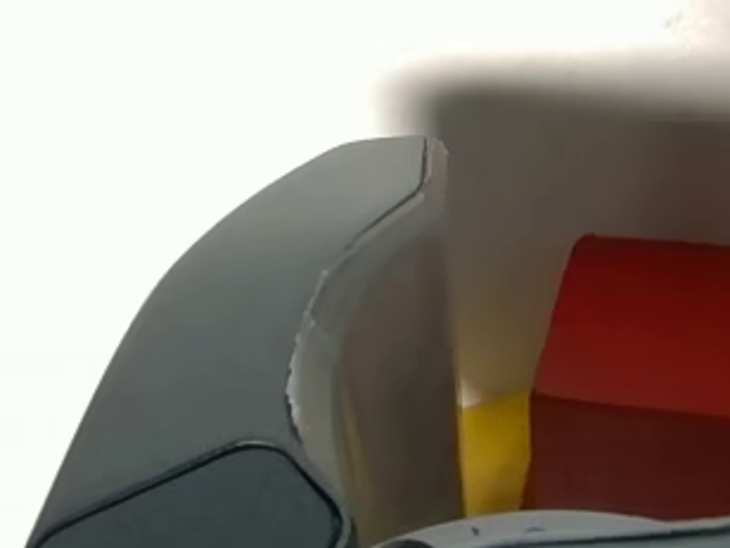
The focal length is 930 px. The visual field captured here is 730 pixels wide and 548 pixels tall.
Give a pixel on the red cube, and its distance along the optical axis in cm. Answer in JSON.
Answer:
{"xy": [693, 378], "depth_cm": 12.3}

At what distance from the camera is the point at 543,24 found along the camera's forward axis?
13.5cm

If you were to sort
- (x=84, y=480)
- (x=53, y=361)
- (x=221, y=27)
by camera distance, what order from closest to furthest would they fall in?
(x=84, y=480)
(x=221, y=27)
(x=53, y=361)

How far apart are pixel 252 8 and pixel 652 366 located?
0.084 m

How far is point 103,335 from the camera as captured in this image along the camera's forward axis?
0.209 metres

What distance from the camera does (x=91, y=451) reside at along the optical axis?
78mm

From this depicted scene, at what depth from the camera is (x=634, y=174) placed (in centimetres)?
14.4

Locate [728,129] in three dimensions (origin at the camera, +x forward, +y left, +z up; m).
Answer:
(0.135, -0.055, 0.022)

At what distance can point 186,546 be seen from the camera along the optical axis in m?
0.069

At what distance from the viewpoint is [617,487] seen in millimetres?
128

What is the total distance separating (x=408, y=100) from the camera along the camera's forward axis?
150mm

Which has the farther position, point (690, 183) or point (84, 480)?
point (690, 183)

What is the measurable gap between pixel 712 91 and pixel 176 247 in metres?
0.106

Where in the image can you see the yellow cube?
(496, 454)

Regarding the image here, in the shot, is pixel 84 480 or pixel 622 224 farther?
pixel 622 224

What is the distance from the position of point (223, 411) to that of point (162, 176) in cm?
10.6

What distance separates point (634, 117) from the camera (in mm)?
138

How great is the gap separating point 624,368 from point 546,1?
0.178ft

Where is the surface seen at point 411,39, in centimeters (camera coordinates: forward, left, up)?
(14.3, -0.7, 3.7)
